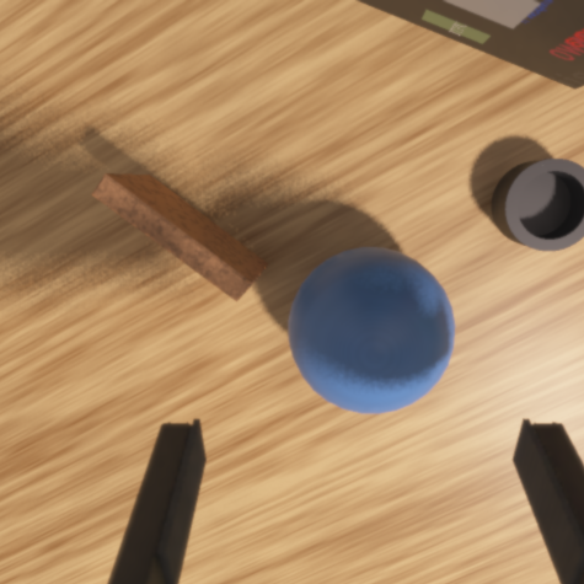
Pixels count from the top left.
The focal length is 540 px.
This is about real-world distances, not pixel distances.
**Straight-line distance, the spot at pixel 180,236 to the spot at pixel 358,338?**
approx. 2.5 inches

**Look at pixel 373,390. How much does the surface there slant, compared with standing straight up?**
approx. 66 deg

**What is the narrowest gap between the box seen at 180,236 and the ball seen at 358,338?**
approx. 0.6 inches

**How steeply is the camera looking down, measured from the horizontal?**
approx. 77 deg

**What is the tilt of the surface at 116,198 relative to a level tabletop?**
approx. 0 deg

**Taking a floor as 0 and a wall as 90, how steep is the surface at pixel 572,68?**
approx. 90 deg

